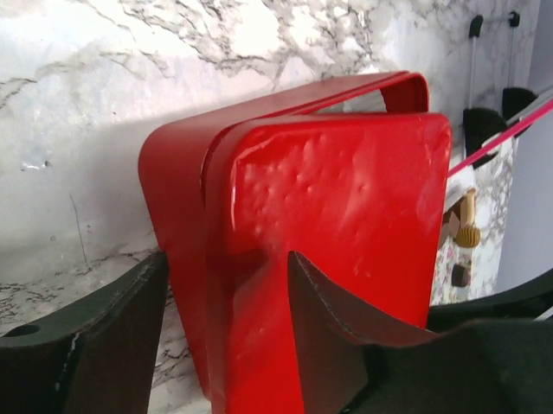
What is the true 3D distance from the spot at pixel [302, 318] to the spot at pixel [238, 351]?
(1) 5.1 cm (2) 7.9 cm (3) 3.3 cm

(1)

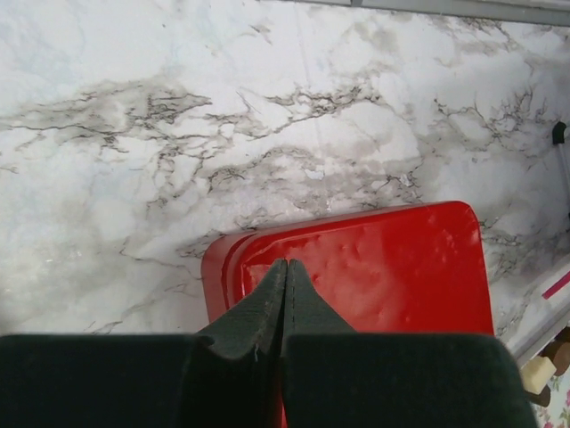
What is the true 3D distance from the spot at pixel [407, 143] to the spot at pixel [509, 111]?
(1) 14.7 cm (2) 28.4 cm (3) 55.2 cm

(1)

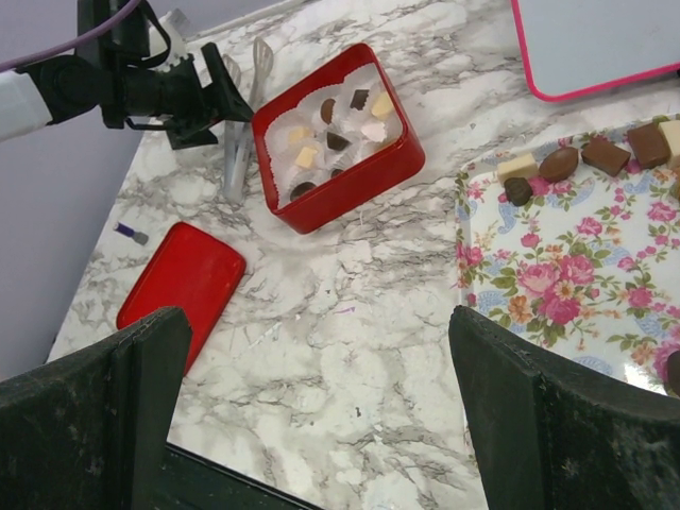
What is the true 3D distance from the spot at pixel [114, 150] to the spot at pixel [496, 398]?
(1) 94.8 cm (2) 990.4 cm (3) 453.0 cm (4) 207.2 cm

(1)

